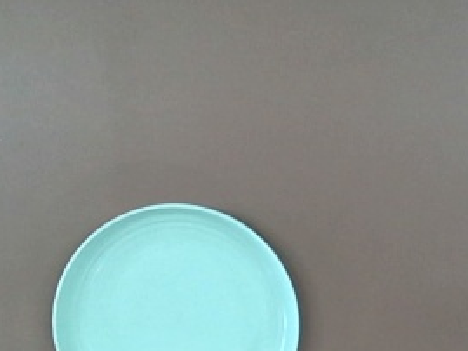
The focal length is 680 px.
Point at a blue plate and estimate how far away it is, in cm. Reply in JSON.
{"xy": [174, 304], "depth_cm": 56.0}
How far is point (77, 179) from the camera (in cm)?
54.9
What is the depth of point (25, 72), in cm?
53.6
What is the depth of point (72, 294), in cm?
54.7
